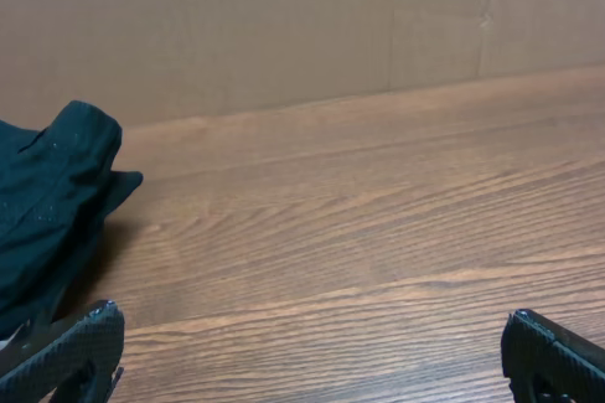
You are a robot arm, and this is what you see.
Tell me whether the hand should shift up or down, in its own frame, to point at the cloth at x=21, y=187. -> down
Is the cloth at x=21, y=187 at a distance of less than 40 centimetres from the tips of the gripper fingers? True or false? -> true
